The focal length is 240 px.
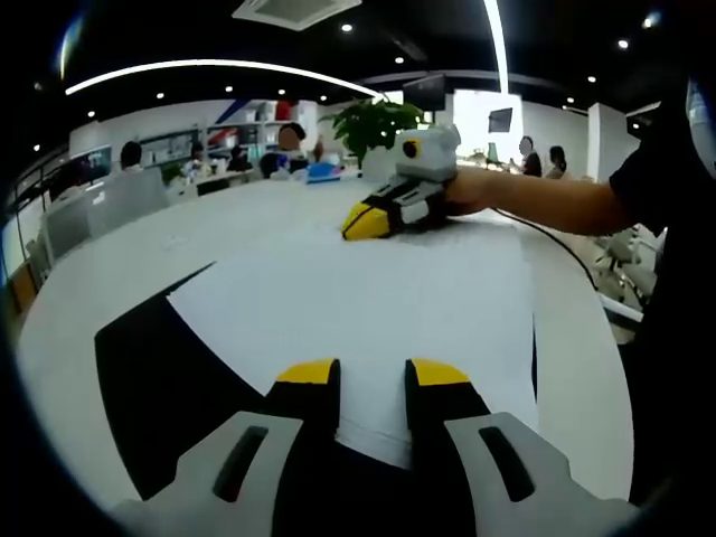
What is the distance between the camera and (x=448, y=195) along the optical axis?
0.918 feet

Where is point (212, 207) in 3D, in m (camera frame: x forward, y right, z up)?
(0.546, -0.438, 0.153)

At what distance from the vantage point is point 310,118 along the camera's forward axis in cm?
542.6

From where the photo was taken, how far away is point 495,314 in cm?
15.3

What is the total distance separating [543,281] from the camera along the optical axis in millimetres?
201

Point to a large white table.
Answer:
[123,257]

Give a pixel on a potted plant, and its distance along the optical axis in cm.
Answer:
[375, 118], 64.5 cm

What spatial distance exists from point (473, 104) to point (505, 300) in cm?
570.3

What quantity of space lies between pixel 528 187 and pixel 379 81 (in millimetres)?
5763

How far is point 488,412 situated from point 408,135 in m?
0.284

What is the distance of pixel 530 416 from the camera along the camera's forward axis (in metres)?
0.079

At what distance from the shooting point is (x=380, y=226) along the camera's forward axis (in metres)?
0.254

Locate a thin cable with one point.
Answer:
(565, 246)

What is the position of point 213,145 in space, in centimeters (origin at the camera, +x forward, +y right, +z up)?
(364.5, -317.8, 237.4)

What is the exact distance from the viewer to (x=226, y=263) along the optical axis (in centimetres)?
23.5

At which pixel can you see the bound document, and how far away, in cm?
(369, 297), 18.2 cm

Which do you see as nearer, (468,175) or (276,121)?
(468,175)

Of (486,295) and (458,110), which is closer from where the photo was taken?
(486,295)

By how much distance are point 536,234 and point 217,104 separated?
586.6 centimetres

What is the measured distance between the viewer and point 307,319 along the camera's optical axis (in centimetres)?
15.8

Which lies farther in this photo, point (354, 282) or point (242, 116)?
point (242, 116)

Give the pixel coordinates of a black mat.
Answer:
(157, 380)
